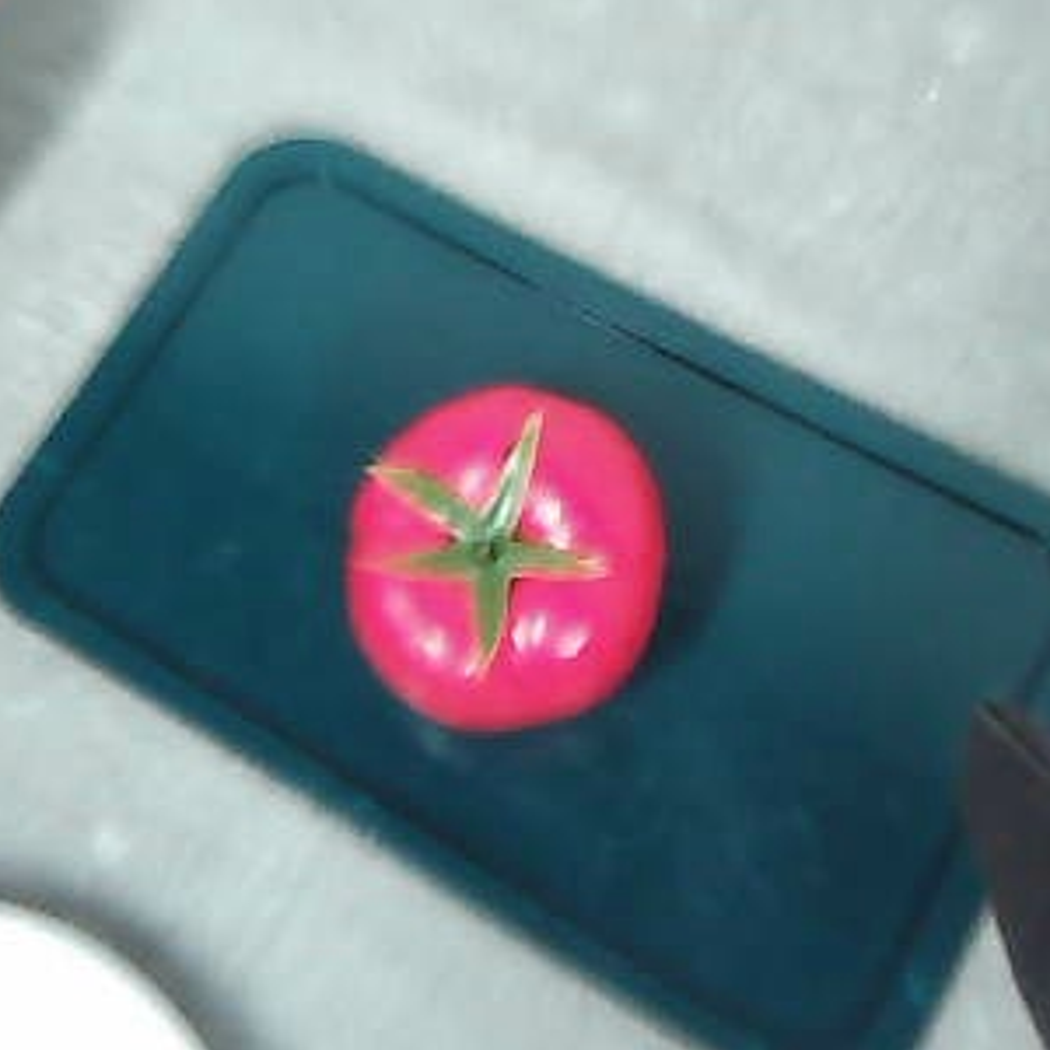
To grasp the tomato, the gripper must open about 72 millimetres.
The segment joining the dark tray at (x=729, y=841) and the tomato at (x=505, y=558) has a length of 99 millimetres.
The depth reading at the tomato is 350 millimetres.
